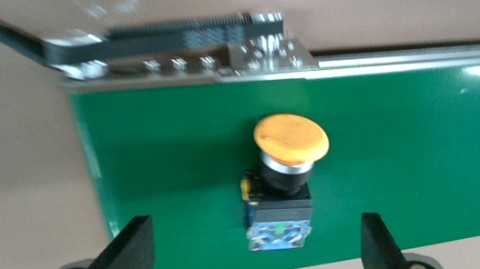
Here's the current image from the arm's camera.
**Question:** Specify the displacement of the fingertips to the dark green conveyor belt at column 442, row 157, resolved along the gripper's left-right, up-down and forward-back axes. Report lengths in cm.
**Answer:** right 11.9 centimetres, then up 0.9 centimetres, then forward 7.4 centimetres

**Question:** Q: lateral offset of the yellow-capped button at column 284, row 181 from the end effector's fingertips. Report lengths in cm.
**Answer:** right 1.2 centimetres

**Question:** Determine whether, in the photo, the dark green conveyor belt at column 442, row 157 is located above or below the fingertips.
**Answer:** above

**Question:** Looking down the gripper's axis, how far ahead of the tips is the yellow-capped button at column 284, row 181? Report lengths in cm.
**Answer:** 3.2 centimetres

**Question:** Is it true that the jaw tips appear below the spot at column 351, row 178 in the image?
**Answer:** yes

